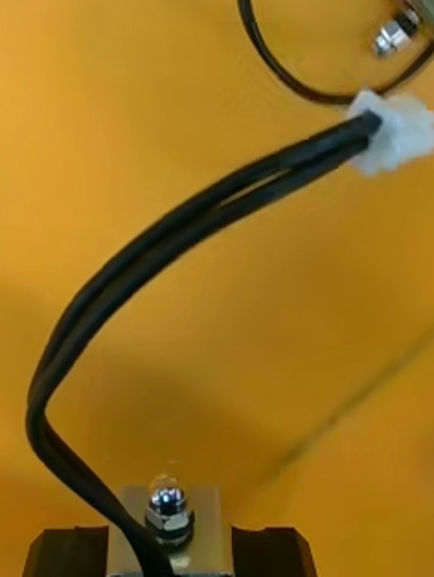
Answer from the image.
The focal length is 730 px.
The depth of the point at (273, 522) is 8.2 in.
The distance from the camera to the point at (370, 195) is 6.5 in.
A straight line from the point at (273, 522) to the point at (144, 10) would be 5.6 in long.
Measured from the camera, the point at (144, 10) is 5.3 in away.
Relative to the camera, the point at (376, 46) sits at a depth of 5.3 in.
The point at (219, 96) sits 5.7 in from the camera.
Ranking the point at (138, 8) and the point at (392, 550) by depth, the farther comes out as the point at (392, 550).
